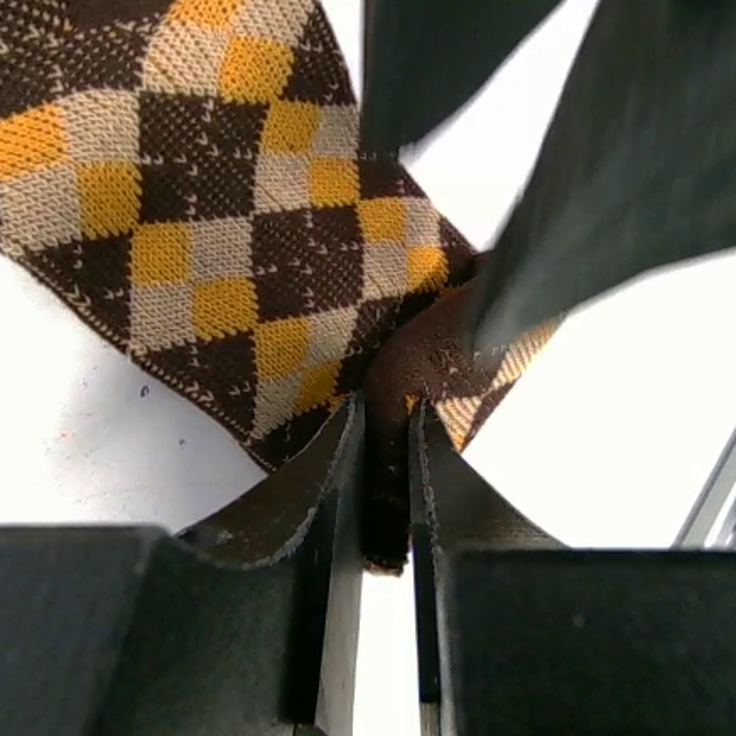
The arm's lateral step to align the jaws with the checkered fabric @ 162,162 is 1.7 inches left.
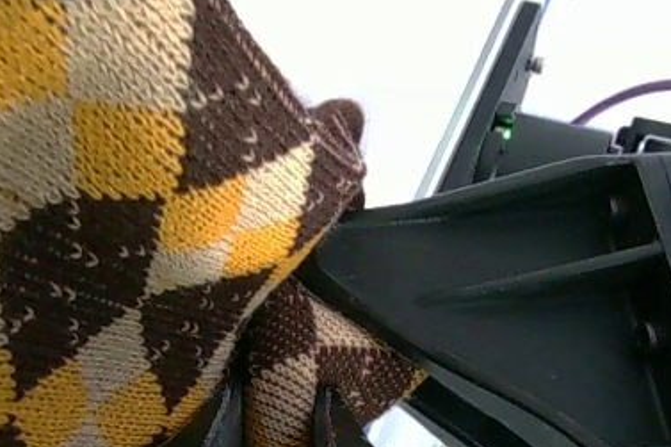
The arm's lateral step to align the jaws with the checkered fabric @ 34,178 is 1.0 inches left.
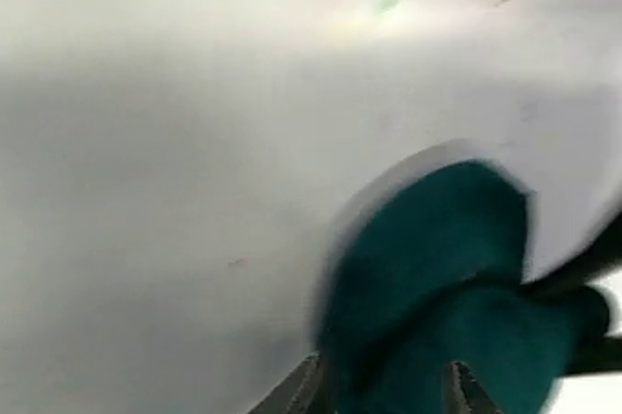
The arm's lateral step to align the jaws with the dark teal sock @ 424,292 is 0.3 inches right.
